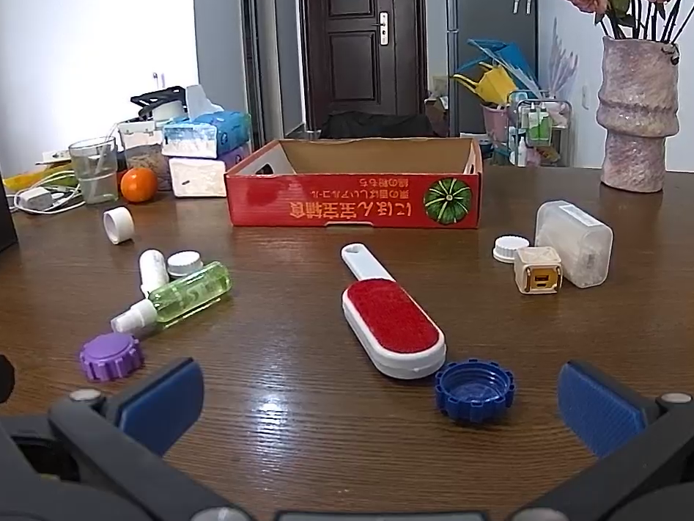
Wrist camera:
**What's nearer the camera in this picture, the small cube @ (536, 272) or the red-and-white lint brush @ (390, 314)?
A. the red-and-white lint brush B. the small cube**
A

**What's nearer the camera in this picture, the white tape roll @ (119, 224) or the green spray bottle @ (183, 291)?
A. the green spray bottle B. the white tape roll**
A

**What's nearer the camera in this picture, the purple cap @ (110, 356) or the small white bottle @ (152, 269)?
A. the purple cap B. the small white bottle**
A

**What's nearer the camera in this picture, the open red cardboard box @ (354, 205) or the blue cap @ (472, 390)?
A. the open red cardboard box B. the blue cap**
B

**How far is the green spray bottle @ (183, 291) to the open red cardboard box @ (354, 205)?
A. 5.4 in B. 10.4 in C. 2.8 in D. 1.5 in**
B

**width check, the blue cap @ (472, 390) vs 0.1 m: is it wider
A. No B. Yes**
A

